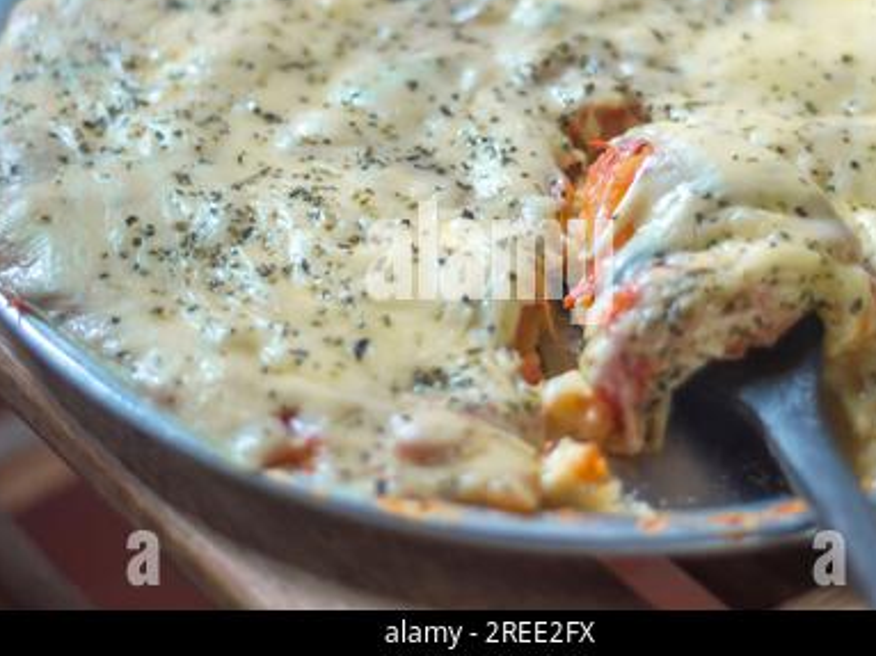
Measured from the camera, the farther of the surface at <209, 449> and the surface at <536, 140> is the surface at <536, 140>.
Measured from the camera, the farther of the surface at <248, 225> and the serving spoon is the surface at <248, 225>.
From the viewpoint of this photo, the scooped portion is 55.7 cm away.
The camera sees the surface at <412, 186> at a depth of 61.4 cm.
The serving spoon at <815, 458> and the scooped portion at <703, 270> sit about 6.4 cm from each other.
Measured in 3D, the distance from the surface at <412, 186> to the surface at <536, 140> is 4.4 cm.
